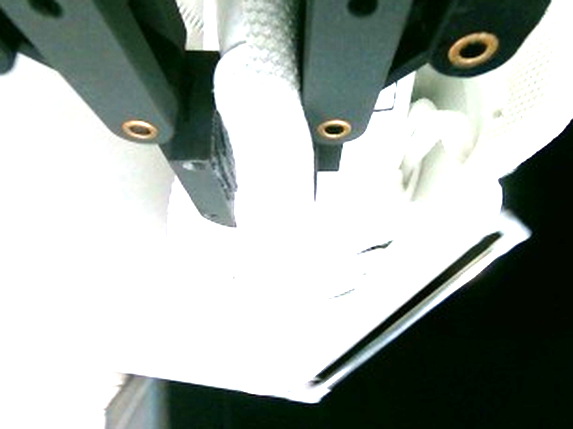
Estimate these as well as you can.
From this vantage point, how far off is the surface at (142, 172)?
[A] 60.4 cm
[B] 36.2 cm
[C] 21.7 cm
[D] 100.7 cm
[C]
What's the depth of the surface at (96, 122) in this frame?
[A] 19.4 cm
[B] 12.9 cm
[A]
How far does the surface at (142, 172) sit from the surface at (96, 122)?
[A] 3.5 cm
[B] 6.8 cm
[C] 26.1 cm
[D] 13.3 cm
[A]
